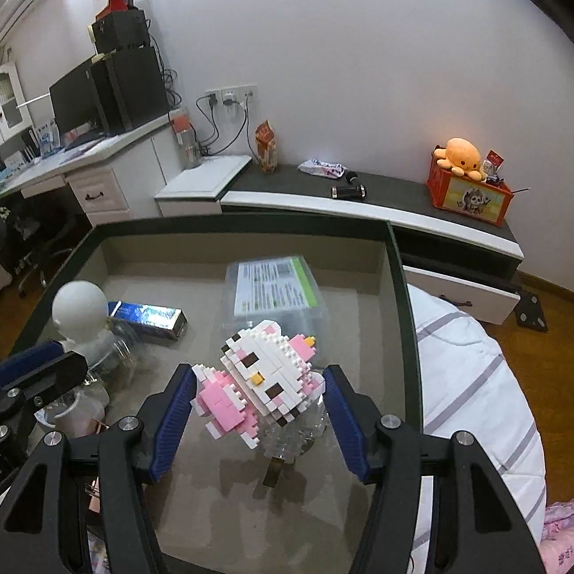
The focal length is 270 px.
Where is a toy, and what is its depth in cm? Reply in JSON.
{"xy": [270, 381], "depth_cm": 10.3}
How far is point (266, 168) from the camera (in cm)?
106.6
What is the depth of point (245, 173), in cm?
109.0
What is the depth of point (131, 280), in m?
0.259
